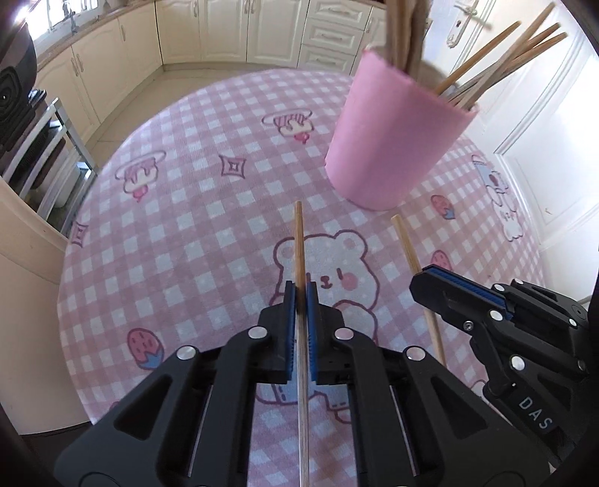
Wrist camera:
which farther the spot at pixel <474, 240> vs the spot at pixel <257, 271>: the spot at pixel <474, 240>
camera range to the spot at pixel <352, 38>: 114.2 cm
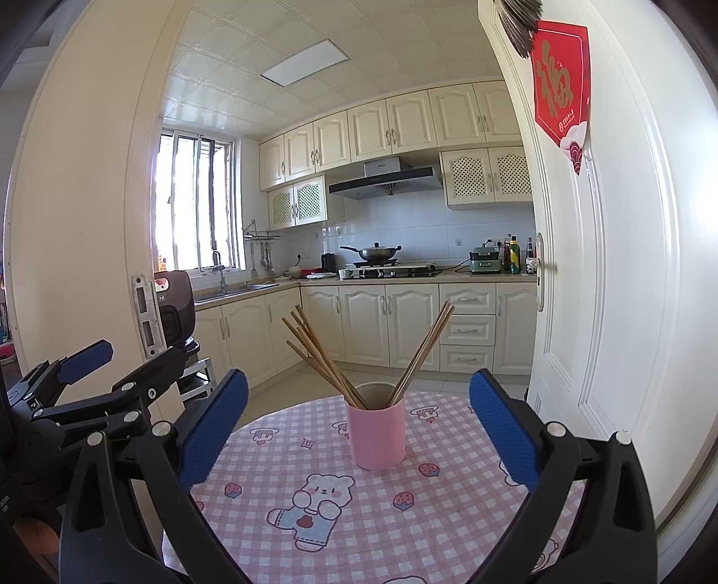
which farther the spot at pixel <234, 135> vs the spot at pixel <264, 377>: the spot at pixel <234, 135>
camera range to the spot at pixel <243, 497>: 26.9 cm
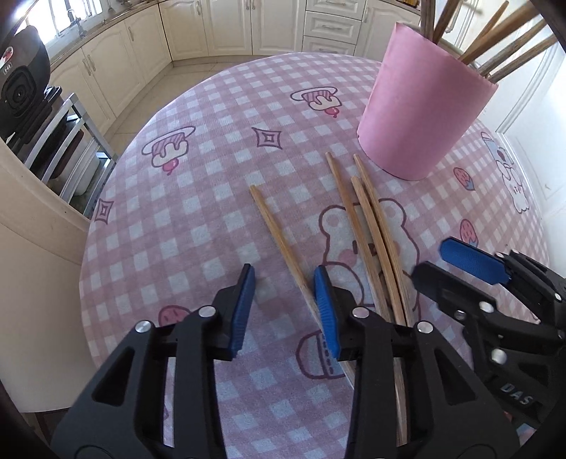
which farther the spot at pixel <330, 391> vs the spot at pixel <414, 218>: the spot at pixel <414, 218>
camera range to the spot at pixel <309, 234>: 13.5 cm
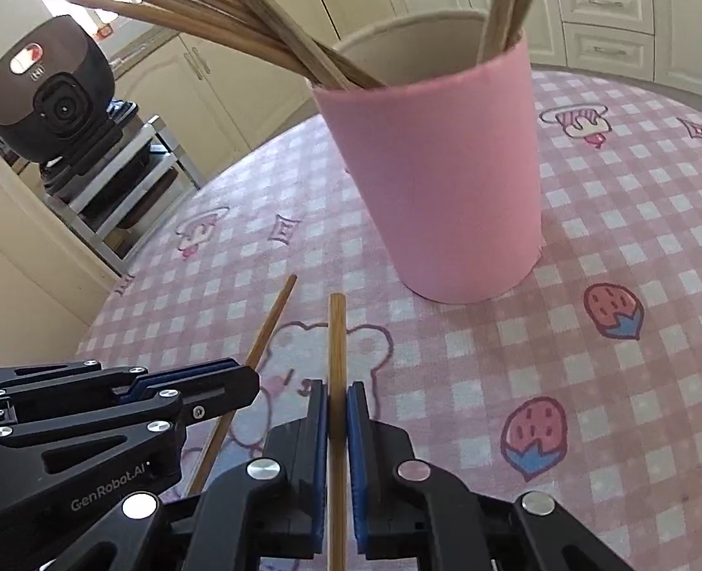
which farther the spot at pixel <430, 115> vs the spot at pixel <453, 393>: the spot at pixel <453, 393>
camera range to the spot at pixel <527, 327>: 15.9 cm
